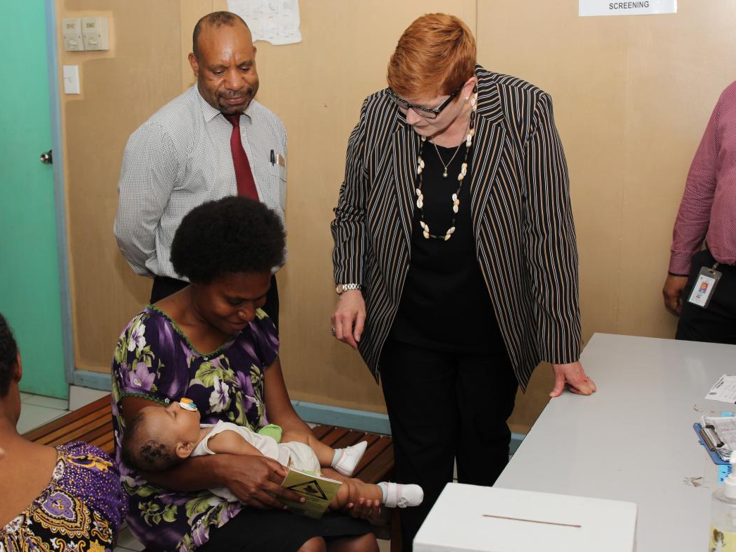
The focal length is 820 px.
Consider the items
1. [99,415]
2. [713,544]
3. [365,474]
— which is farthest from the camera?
[99,415]

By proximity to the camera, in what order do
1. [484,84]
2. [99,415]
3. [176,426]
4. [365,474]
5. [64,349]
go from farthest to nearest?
[64,349]
[99,415]
[365,474]
[484,84]
[176,426]

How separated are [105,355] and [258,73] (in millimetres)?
1776

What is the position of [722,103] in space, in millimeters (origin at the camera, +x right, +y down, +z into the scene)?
(1214, -590, 2819)

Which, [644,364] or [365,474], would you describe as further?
[365,474]

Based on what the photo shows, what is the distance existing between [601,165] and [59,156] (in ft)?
9.15

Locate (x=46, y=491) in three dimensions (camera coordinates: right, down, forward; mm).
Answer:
(-550, 369, 1416)

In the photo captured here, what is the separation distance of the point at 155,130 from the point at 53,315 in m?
2.16

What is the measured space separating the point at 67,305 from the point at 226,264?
301 centimetres

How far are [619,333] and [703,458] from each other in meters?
1.71

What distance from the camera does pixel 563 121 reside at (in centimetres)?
330

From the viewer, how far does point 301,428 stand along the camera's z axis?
2087mm

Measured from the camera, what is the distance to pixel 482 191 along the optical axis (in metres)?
2.12

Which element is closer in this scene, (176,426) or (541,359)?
(176,426)

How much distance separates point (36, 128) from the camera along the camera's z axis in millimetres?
4397

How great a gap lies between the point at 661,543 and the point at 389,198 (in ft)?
3.77

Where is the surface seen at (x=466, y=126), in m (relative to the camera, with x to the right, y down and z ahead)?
(0.26, -0.39, 2.17)

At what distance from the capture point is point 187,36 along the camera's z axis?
3.97 meters

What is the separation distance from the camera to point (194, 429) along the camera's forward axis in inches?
70.1

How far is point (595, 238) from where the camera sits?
11.0 ft

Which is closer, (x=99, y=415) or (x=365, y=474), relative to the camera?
(x=365, y=474)

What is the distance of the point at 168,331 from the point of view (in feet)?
6.06

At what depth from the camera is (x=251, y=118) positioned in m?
3.07
